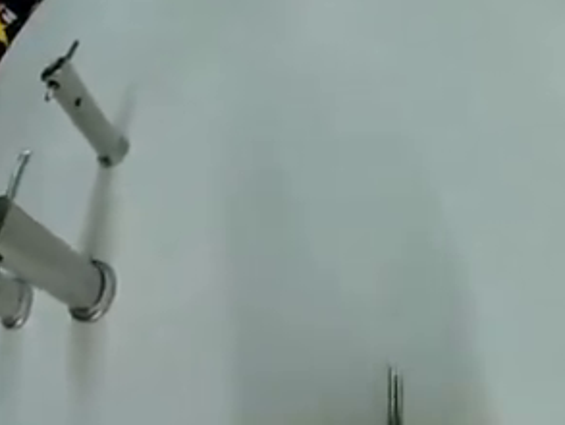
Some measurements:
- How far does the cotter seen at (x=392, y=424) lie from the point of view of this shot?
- 11.3 cm
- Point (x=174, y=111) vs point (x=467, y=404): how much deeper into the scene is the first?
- 9.9 cm
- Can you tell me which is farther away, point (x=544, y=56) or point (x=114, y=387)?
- point (x=544, y=56)
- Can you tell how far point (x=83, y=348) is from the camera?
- 15.2 cm
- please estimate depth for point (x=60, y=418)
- 13.9 cm
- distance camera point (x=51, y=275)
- 12.9 cm
